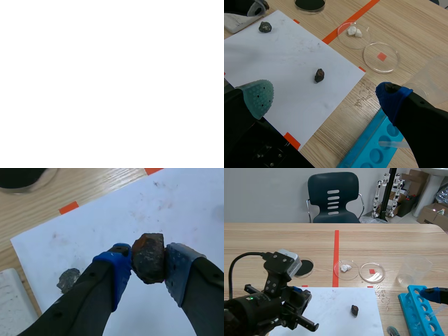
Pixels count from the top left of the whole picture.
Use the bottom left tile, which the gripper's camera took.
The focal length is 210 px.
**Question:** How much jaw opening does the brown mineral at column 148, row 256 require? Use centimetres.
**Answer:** 2.1 centimetres

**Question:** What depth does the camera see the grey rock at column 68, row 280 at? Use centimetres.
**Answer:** 19.3 centimetres

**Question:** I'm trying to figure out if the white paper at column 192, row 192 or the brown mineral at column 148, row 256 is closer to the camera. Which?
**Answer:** the brown mineral

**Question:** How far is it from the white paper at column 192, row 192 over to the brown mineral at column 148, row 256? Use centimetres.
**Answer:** 13.1 centimetres

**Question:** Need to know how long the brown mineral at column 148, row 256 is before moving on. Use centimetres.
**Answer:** 3.3 centimetres

